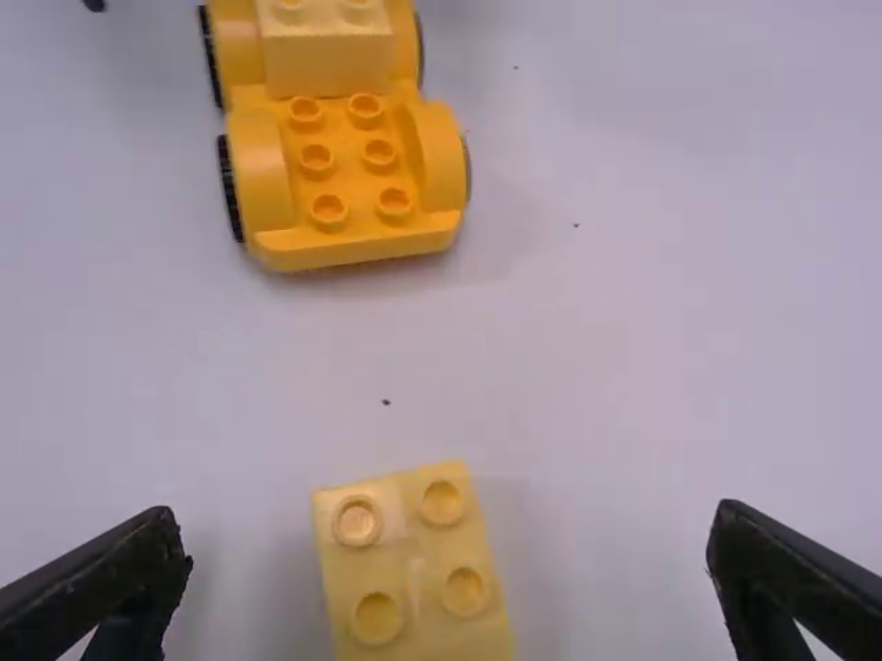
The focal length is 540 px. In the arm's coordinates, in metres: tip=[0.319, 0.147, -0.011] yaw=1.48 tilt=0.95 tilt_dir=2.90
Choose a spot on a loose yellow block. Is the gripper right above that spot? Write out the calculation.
Loose yellow block: at (415, 565)
Where the gripper would land: (437, 540)
Error right in the picture ≈ -0.004 m
Error up in the picture ≈ -0.004 m
Picture right, in the arm's axes = (cos(yaw), sin(yaw)) = (cos(1.48), sin(1.48)) = (0.091, 0.996)
Picture up, in the arm's axes = (-sin(yaw), cos(yaw)) = (-0.996, 0.091)
Move = error right · picture right + error up · picture up = -0.004 · (0.091, 0.996) + (-0.004) · (-0.996, 0.091) = (0.004, -0.004) m
Goal = tip + move = (0.319, 0.147) + (0.004, -0.004) = (0.323, 0.143) m
Length of the move = √(0.004² + (-0.004)²) = 0.006 m
Lined up (within 0.02 m)? 0.006 < 0.02, so yes
